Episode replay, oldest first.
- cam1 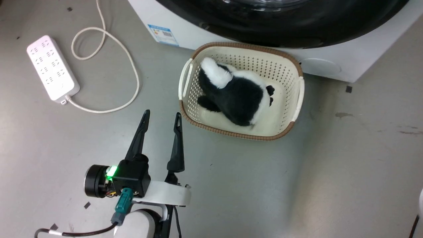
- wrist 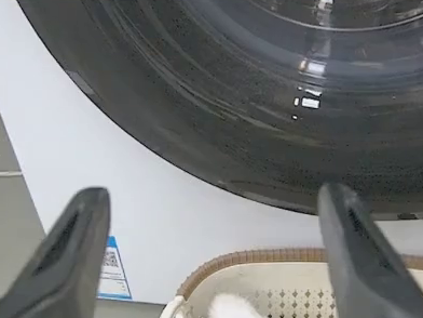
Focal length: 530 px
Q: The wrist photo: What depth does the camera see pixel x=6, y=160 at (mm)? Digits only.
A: 925
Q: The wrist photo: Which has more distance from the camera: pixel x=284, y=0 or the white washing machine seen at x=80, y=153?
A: white washing machine seen at x=80, y=153
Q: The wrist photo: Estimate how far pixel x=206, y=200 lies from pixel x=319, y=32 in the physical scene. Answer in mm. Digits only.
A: 184
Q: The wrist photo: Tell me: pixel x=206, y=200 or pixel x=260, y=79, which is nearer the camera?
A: pixel x=260, y=79
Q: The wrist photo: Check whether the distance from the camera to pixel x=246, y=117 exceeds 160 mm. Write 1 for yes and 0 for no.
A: 1
